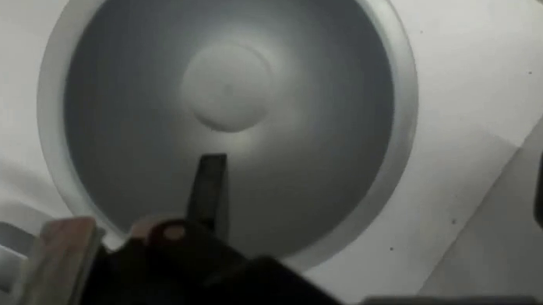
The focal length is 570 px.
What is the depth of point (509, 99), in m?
0.277
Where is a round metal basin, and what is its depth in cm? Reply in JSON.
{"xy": [227, 3], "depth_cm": 26.7}
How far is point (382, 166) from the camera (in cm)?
26.2
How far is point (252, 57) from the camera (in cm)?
27.6
